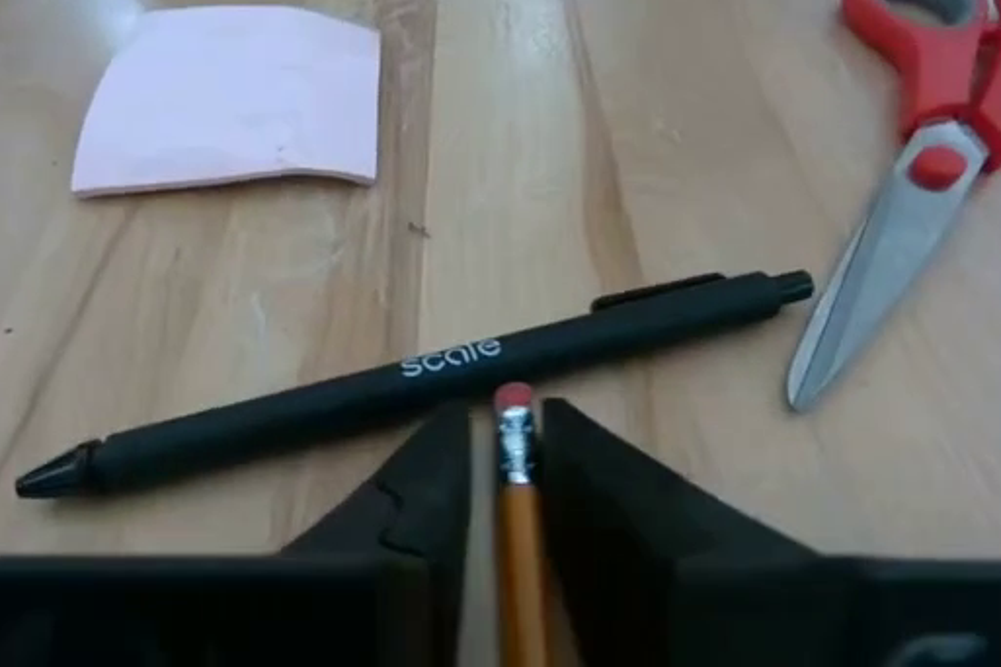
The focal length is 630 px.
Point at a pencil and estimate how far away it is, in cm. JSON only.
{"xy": [521, 558], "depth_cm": 8.9}
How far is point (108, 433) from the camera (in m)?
0.120
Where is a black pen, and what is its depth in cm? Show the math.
Location: (642, 318)
Edge pixels: (17, 495), (807, 274)
Span in pixels = √((807 − 17)² + (495 − 274)²) = 820 px
Physical span ≈ 15.1 cm
Depth = focal length × physical span ÷ span in pixels = 630 × 15.1 ÷ 820 = 11.6 cm
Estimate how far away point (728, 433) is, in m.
0.113
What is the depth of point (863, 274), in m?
0.125
